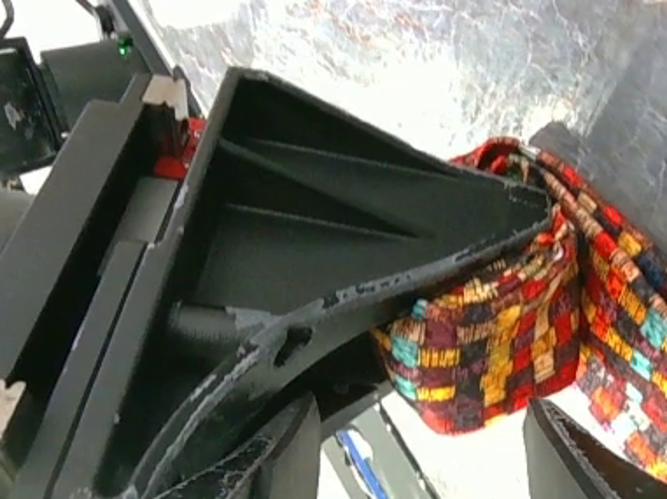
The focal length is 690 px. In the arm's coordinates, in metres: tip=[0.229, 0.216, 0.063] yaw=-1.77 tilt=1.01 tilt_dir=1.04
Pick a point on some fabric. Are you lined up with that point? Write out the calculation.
Fabric: pixel (585, 309)
Going straight down, the gripper lands at: (484, 388)
Error right in the image: about -0.001 m
Error up in the image: about 0.009 m
Image right, in the arm's axes = (cos(yaw), sin(yaw)) = (cos(-1.77), sin(-1.77)) = (-0.198, -0.980)
Image up, in the arm's axes = (-sin(yaw), cos(yaw)) = (0.980, -0.198)
Move = error right * image right + error up * image up = -0.001 * (-0.198, -0.980) + 0.009 * (0.980, -0.198) = (0.009, -0.001) m
New position = tip + move = (0.229, 0.216) + (0.009, -0.001) = (0.238, 0.215) m
Length of the move = sqrt(0.009^2 + (-0.001)^2) = 0.009 m
Lined up (within 0.02 m)? 0.009 < 0.02, so yes
